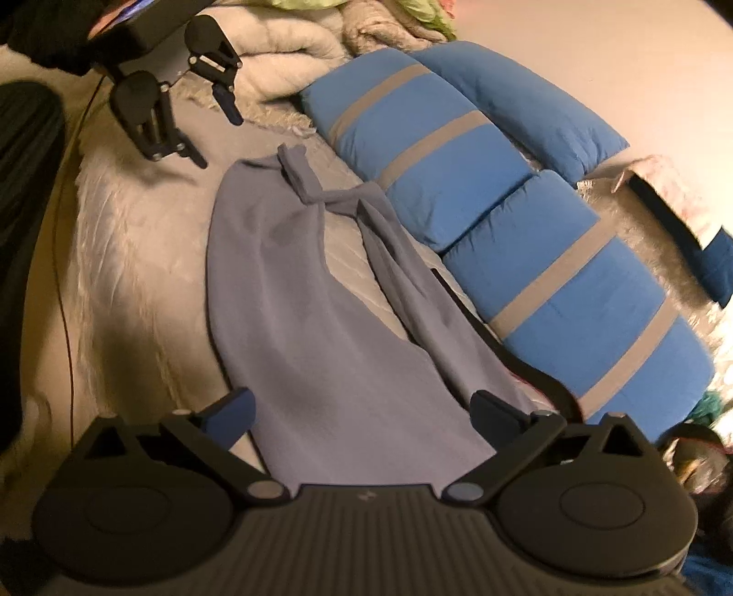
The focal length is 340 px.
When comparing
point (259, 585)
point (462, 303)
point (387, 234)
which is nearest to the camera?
point (259, 585)

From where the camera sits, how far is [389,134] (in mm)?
700

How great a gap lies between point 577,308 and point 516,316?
0.118 meters

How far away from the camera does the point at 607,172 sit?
0.682m

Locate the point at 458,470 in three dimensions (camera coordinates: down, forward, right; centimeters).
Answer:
(14.0, 26.4, 8.3)

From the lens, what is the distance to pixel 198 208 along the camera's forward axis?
1.061 feet

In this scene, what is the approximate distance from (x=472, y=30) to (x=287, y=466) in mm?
1384

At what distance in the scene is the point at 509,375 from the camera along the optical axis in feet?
1.544

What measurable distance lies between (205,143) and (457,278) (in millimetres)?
512

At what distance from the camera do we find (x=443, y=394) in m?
0.316

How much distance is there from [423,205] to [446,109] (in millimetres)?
253

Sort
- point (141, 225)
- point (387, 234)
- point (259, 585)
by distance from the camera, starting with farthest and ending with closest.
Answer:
point (387, 234) > point (141, 225) > point (259, 585)

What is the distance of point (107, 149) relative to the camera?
318 millimetres

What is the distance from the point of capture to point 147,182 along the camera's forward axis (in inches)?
12.06

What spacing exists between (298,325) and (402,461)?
0.453ft

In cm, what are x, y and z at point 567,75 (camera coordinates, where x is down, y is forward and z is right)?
(-73.3, 73.1, 64.4)

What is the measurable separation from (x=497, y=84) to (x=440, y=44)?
1.028 feet

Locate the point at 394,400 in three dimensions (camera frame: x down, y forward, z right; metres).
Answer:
(0.077, 0.280, 0.026)

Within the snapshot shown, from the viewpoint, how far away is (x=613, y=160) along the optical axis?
0.683 m

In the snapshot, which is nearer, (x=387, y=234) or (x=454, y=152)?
(x=387, y=234)

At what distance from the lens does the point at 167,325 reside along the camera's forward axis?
0.742 feet

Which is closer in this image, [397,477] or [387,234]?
[397,477]

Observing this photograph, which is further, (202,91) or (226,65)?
(202,91)
